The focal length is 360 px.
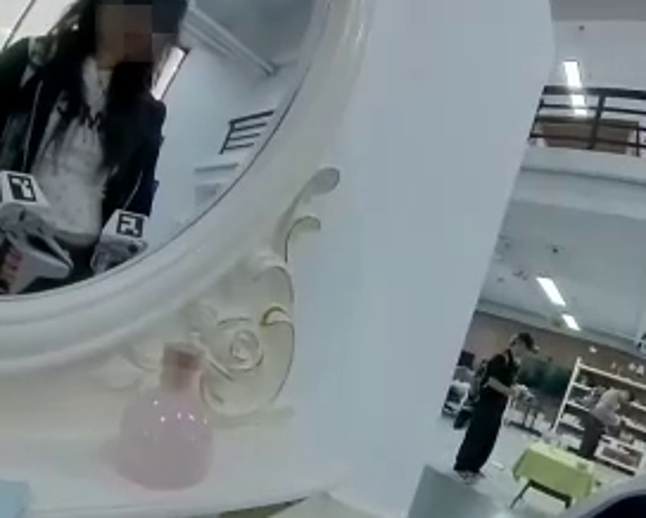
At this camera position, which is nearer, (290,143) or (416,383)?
(290,143)

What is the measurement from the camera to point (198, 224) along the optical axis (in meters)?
0.36

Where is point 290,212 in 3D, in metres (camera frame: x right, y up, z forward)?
(-0.035, 0.050, 0.416)

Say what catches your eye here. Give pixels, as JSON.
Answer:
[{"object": "oval mirror", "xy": [41, 17]}]

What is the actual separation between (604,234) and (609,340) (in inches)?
78.28

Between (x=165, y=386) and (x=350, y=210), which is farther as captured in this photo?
(x=350, y=210)

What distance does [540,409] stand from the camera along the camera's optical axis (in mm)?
3757

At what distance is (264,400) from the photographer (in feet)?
1.38

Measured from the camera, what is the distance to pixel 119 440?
0.833 ft

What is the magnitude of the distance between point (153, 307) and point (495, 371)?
340.4 centimetres

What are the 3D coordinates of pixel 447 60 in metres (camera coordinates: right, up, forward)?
(0.188, 0.348, 0.586)

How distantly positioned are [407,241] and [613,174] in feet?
8.45

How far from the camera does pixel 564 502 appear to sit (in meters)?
2.10

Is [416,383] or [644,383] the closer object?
[416,383]

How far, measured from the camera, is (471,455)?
9.448 ft

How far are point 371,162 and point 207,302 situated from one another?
0.929 feet

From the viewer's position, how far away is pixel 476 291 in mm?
864

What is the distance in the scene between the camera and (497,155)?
805mm
